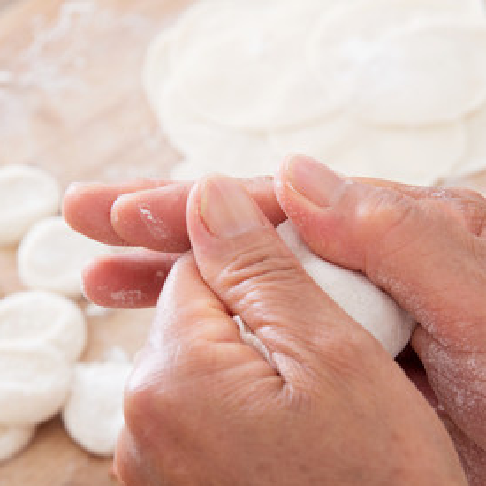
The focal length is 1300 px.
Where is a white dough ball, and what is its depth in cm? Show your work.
Position in the image: (354, 294)
Edge pixels: (276, 228), (409, 340)
Apparent size = √((409 − 276)² + (340 − 228)²) = 174 px
Physical size ≈ 5.1 cm
Depth = focal length × physical size ÷ apparent size = 1300 × 5.1 ÷ 174 = 38.1 cm
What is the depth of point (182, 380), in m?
0.344
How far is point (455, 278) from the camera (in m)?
0.370
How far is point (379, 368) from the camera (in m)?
0.348
